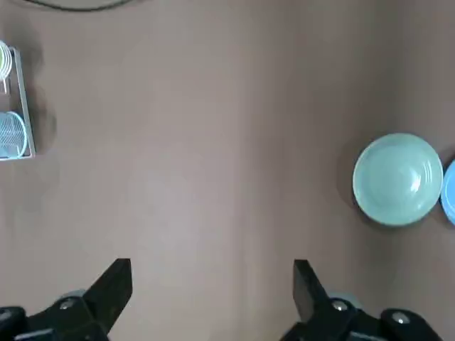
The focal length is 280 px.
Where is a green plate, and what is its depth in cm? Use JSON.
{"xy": [398, 180], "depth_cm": 56.6}
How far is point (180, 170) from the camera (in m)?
0.61
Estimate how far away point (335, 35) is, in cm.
57.9
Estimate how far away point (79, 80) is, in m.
0.59
